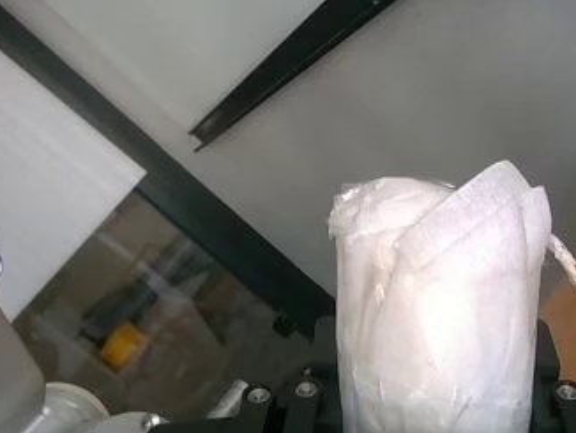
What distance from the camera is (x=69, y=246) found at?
2.16m

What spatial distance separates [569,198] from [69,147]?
160.0cm

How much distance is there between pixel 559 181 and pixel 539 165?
3.5 cm

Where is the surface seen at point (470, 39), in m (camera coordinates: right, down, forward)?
(0.217, -0.210, 0.796)

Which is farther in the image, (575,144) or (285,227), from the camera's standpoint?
(285,227)

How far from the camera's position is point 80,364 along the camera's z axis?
11.032 ft

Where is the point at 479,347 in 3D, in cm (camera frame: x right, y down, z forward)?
(3.8, 2.6, 13.8)

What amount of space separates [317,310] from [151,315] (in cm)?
129.1

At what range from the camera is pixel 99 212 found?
217.6 centimetres

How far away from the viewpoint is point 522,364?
0.14 meters

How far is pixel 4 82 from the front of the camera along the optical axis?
210.9 cm

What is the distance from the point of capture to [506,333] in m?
0.14

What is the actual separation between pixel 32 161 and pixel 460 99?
154.6cm

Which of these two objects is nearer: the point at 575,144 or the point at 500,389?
the point at 500,389

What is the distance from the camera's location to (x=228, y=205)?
2.30 meters

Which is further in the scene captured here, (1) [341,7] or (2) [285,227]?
(2) [285,227]

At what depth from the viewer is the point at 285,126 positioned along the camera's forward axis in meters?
1.42

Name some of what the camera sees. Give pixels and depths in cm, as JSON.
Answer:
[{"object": "sandbag", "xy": [439, 315], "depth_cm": 13.9}]
